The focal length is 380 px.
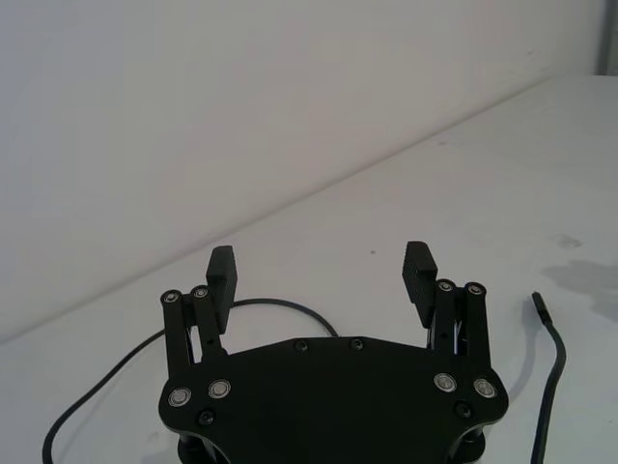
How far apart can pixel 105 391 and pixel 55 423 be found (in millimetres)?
47

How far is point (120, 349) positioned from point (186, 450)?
0.378 metres

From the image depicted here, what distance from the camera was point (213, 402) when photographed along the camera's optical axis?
11.0cm

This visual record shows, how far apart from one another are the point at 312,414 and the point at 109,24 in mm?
433

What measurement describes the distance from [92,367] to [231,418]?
0.392 m

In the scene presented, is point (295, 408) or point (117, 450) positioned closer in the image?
point (295, 408)

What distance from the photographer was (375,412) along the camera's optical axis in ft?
0.348

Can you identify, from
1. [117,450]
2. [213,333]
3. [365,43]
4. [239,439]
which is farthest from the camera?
[365,43]

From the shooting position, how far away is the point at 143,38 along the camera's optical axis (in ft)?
1.327

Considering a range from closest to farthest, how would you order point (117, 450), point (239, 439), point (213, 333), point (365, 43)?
point (239, 439), point (213, 333), point (117, 450), point (365, 43)

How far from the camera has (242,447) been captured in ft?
0.325

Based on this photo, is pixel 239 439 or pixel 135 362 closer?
pixel 239 439

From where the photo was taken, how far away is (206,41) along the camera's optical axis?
43.9cm

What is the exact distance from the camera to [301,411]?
107mm

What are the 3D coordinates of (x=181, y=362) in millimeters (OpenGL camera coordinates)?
(-46, -48, -133)

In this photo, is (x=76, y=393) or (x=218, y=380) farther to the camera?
(x=76, y=393)

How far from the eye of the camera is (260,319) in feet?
1.468

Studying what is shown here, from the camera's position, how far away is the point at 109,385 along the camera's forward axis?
391mm

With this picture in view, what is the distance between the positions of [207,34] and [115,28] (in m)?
0.097

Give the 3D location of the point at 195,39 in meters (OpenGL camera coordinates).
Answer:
(-0.132, 0.214, -0.432)

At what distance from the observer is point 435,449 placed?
0.322ft

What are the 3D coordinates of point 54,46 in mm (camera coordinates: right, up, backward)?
(-249, 174, -366)
